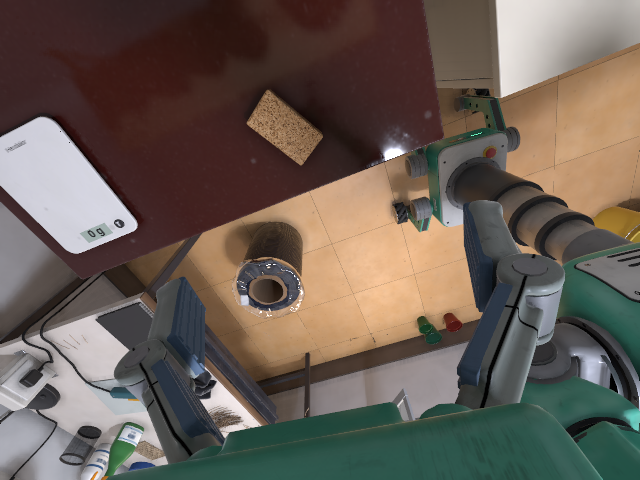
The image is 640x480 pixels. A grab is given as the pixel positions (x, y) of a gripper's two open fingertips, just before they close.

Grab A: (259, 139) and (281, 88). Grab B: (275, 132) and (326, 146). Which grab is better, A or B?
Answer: A

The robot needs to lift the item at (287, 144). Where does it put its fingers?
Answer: [[272, 148], [301, 105]]

